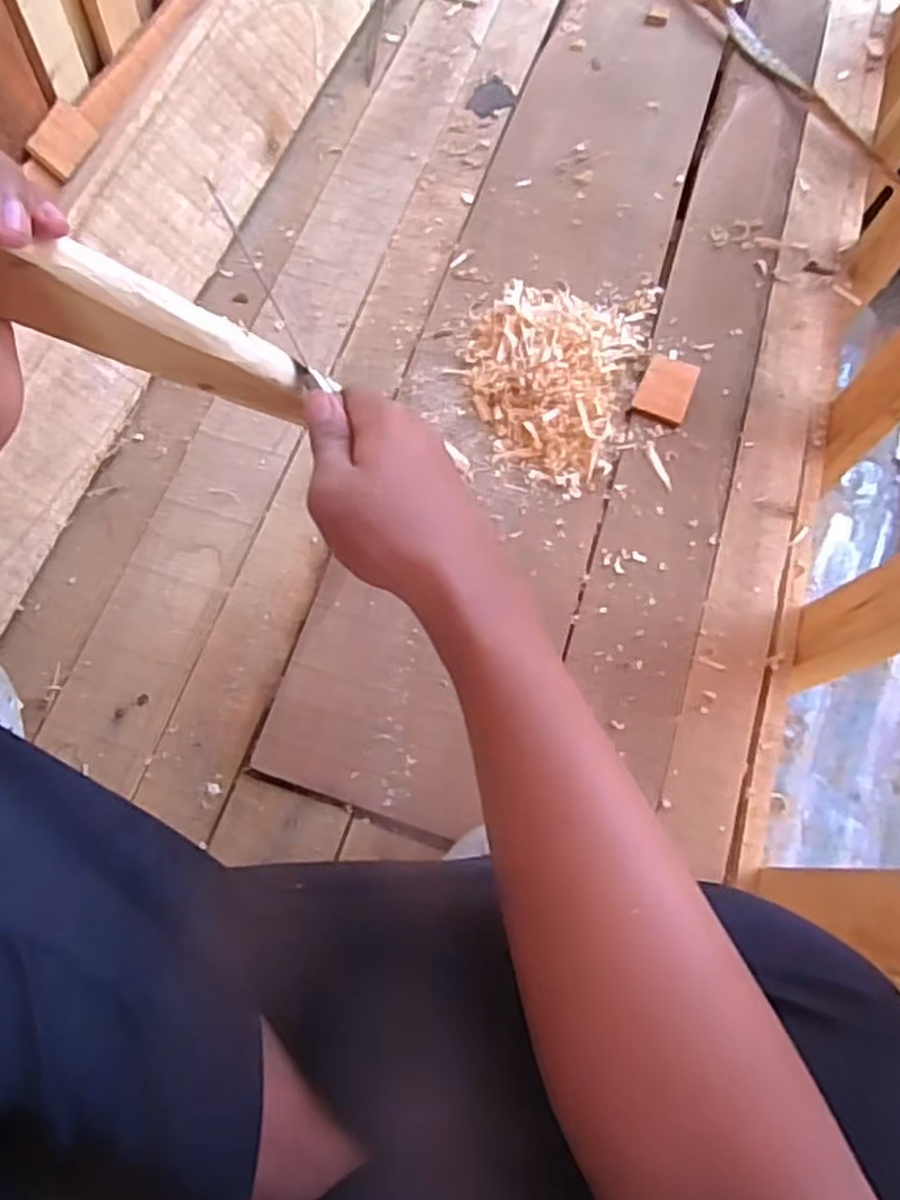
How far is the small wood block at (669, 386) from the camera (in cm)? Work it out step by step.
Opposite edges: (676, 358), (653, 421)
Real size ≈ 5.8 cm
Size in the image = √((676 − 653)² + (421 − 358)²) = 67 px
Focal length ≈ 760 px
Distance from the camera = focal length × real size ÷ size in the image = 760 × 5.8 ÷ 67 = 65.8 cm
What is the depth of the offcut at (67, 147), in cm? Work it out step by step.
Opposite edges: (83, 114), (41, 168)
Real size ≈ 5.9 cm
Size in the image = √((83 − 41)² + (168 − 114)²) = 68 px
Distance from the camera = focal length × real size ÷ size in the image = 760 × 5.9 ÷ 68 = 65.9 cm
